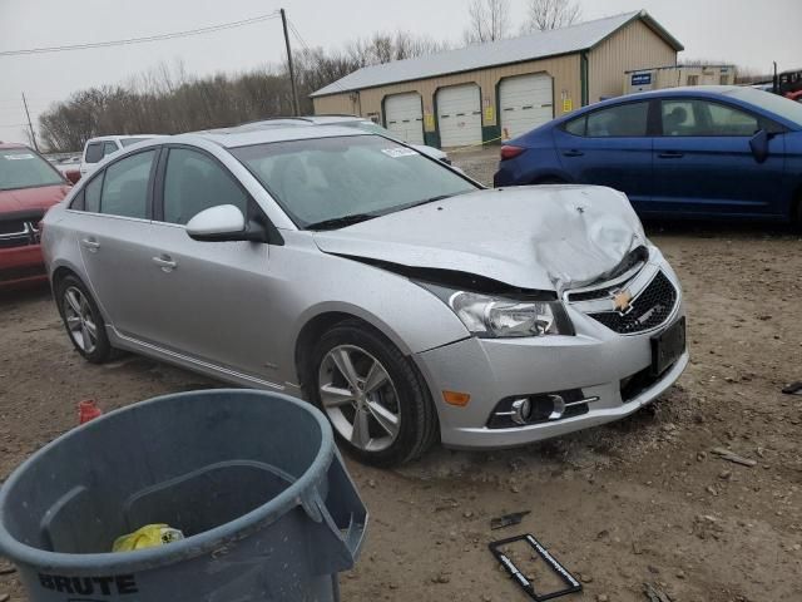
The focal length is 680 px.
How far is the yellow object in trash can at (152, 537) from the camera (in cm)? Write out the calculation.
Edge pixels: (111, 548), (184, 533)
True size ≈ 18.4 cm
Size in pixels = √((184 − 111)² + (548 − 533)²) = 75 px
Depth = focal length × true size / size in pixels = 680 × 18.4 / 75 = 166.8 cm
